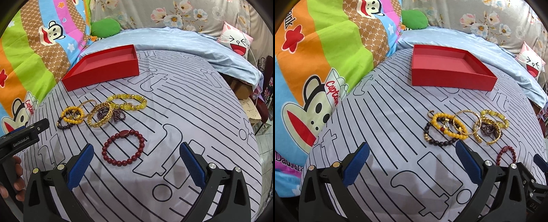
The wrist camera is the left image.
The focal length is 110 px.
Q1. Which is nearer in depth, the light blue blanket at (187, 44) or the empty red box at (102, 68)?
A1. empty red box

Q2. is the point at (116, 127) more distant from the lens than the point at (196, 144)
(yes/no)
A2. yes

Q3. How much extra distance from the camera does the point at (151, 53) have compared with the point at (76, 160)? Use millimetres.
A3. 334

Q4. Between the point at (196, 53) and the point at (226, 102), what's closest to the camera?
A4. point at (226, 102)

